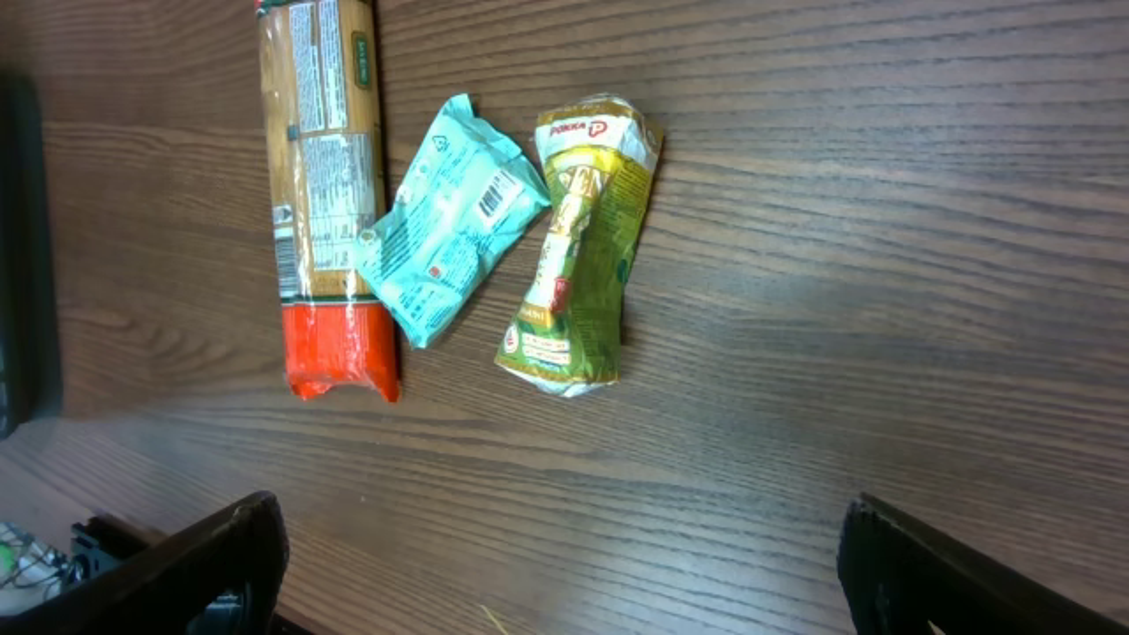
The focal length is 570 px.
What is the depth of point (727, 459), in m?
0.289
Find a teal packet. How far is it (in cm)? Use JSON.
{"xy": [471, 194], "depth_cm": 30.8}
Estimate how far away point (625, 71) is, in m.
0.293
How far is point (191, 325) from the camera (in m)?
0.459
